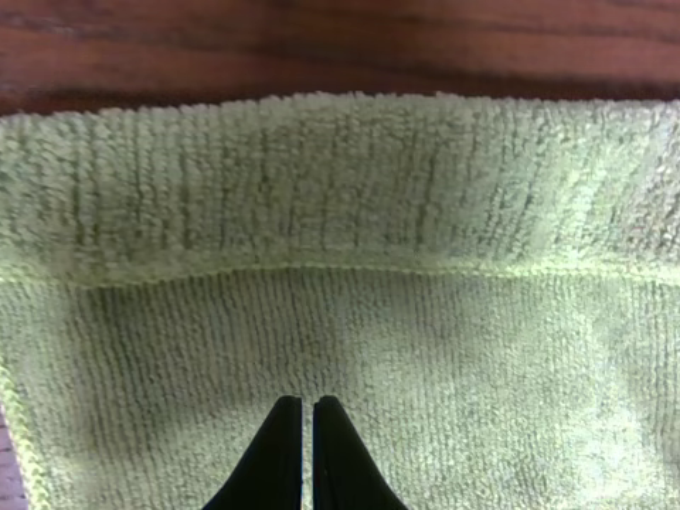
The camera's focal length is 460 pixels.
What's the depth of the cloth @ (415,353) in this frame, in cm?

around 11.3 cm

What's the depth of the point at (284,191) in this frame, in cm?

around 9.1 cm

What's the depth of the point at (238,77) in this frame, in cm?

around 9.8 cm

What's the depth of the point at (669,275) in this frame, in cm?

around 12.4 cm

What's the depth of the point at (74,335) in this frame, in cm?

around 9.0 cm

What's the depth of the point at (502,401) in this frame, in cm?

around 12.0 cm

